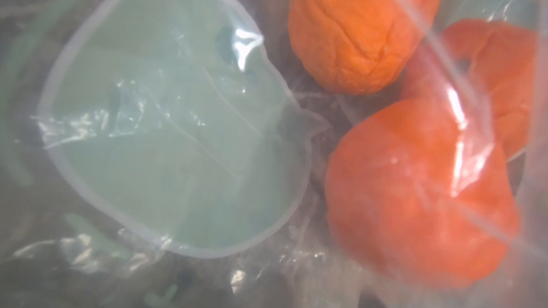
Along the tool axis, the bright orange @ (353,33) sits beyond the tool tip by 6 cm.
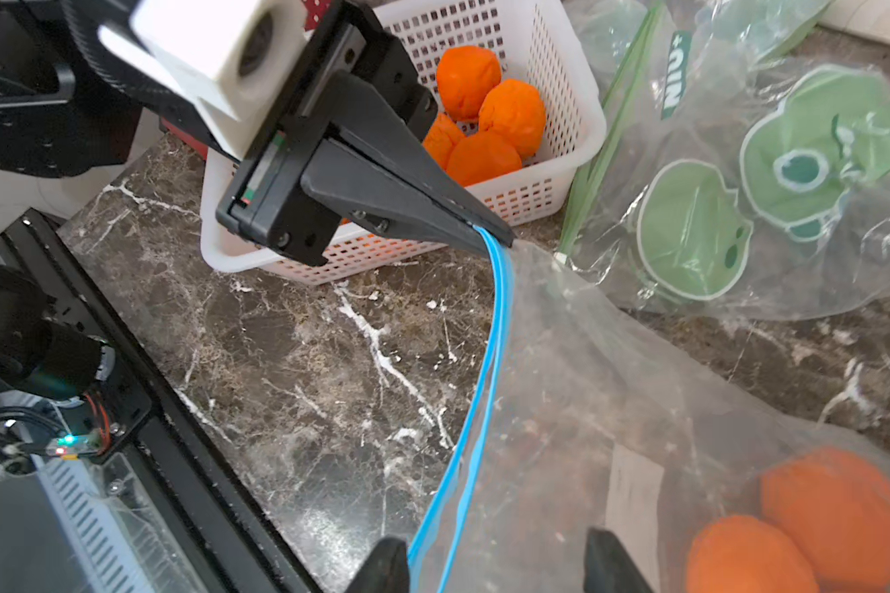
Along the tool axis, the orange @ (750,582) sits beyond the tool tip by 10 cm.
